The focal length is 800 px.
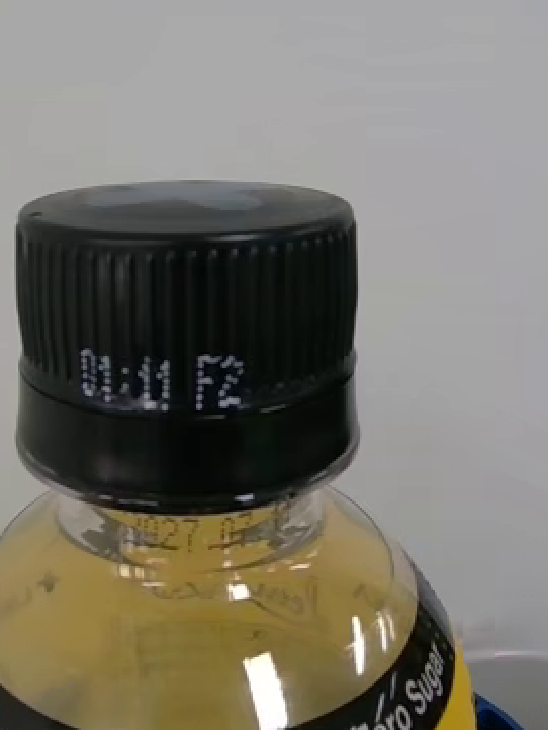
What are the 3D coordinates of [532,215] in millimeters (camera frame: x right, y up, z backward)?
(105, 61, -338)

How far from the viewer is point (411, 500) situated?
0.356 metres

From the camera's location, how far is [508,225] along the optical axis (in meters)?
0.333

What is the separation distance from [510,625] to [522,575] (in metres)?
0.028

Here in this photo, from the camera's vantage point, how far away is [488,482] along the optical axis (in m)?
0.378

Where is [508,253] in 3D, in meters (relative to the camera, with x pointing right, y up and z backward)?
(0.095, 0.045, -0.337)

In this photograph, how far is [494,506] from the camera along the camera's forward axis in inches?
15.26

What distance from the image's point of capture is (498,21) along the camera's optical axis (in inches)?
12.44

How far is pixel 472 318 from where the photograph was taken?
338mm

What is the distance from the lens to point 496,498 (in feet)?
1.265

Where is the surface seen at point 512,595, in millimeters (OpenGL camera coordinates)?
(124, -121, -422)

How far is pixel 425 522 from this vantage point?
14.33 inches

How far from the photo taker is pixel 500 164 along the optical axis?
1.065 ft
